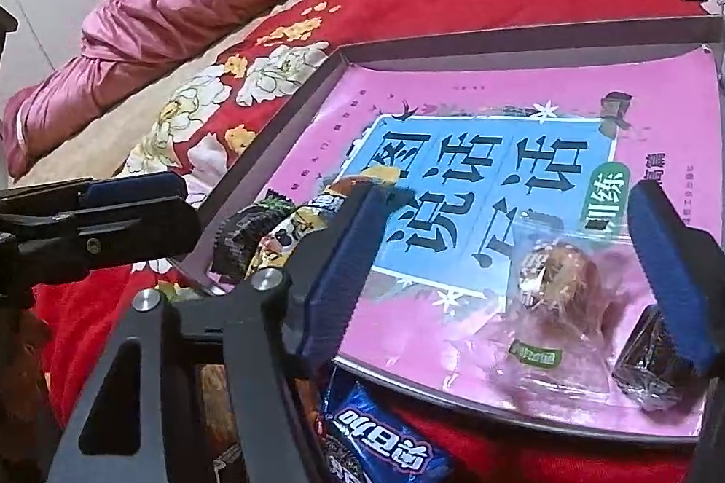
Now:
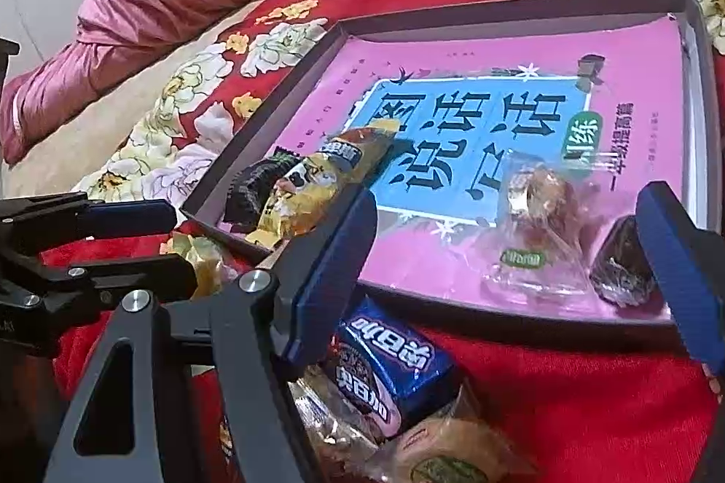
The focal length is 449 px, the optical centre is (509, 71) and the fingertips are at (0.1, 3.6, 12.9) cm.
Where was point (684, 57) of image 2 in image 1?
[721, 96]
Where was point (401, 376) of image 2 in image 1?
[394, 478]
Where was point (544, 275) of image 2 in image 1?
[559, 372]
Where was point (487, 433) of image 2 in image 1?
out of view
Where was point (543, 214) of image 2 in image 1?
[561, 303]
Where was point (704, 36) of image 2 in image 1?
out of view
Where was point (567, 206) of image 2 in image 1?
[589, 290]
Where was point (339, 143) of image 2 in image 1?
[330, 195]
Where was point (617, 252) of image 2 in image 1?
[647, 354]
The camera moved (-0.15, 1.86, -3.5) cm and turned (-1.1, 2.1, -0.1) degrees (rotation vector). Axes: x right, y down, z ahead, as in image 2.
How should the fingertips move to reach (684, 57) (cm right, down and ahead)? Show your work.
In image 1: (721, 96)
Lens distortion: too large to triangulate
Depth by eye: about 26.2 cm
Right of the camera: about 10.8 cm
Down from the camera: about -0.9 cm
From the fingertips = (right, down, depth) - fingertips = (10.8, -0.9, 26.2) - (0.1, 3.6, 12.9) = (10.7, -4.5, 13.3) cm
Between the fingers? no
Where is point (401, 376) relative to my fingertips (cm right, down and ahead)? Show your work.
In image 1: (394, 478)
Lens distortion: too large to triangulate
Depth by eye: about 13.1 cm
Right of the camera: about -3.9 cm
Down from the camera: about 11.0 cm
From the fingertips = (right, down, depth) - fingertips = (-3.9, 11.0, 13.1) - (0.1, 3.6, 12.9) = (-4.0, 7.4, 0.2) cm
Between the fingers? no
